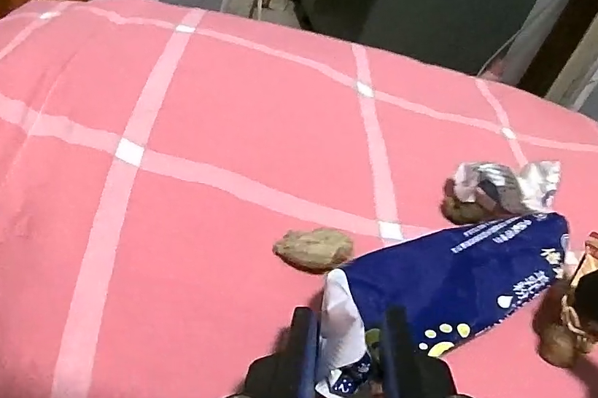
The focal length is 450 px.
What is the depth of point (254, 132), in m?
0.18
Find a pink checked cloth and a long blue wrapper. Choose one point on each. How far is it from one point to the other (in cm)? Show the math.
Pink checked cloth: at (43, 256), depth ≈ 10.3 cm
Long blue wrapper: at (456, 282), depth ≈ 15.2 cm
Offset across the image ≈ 12.4 cm
Depth offset = 15.2 − 10.3 = 4.9 cm
Total distance = √(offset across the image² + depth offset²) = √(12.4² + 4.9²) = 13.3 cm
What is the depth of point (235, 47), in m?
0.22
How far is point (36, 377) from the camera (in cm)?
8.3
